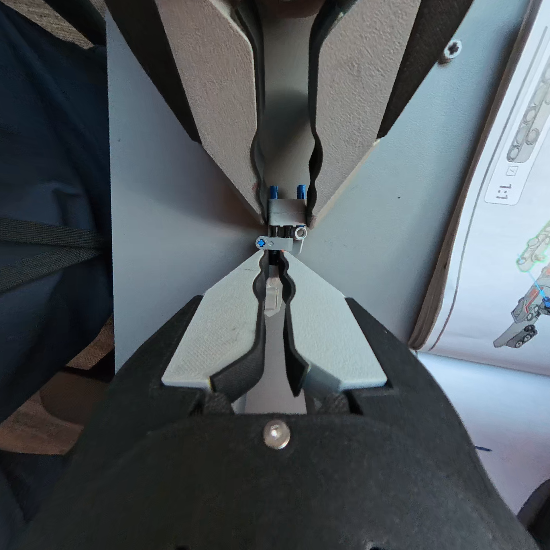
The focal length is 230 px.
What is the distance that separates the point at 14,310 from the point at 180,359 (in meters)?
0.204

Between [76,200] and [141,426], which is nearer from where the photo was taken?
[141,426]

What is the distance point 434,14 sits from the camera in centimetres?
6.0

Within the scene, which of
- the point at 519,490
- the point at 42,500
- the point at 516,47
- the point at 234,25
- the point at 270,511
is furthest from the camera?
the point at 42,500

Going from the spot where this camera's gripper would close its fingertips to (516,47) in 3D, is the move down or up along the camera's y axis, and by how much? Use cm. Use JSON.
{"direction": "up", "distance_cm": 9.2}

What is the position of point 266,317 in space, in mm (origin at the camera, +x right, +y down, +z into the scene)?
(-7, 33, 176)

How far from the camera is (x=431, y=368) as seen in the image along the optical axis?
0.156 metres

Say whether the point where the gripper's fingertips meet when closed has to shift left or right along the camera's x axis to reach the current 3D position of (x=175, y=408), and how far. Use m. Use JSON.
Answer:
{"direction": "left", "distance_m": 0.024}

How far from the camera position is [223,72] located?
7.3 centimetres

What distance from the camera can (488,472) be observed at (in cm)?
18.4

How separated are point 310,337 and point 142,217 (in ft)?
0.506

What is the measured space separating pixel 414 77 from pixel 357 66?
1.9 cm

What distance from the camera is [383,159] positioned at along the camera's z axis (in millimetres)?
133

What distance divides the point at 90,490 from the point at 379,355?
0.074m

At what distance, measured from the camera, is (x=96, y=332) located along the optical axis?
0.279 m

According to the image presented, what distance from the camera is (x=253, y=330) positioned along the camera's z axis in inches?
3.14

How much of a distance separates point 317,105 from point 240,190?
4.9 cm

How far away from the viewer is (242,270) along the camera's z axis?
0.367ft

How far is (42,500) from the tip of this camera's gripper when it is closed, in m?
0.314

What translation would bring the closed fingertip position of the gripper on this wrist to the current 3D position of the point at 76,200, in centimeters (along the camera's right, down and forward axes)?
(-17.5, -5.2, 5.1)

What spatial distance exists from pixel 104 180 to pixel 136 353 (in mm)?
230

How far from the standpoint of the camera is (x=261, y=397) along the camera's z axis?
0.200 meters

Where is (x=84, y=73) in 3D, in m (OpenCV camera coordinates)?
(-0.186, -0.196, 0.224)

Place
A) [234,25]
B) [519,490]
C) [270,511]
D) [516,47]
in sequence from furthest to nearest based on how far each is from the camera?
1. [519,490]
2. [516,47]
3. [234,25]
4. [270,511]

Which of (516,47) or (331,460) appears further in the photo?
(516,47)

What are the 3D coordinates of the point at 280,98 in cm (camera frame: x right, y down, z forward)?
(0.3, -10.1, 13.2)

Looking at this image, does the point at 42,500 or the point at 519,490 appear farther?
the point at 42,500
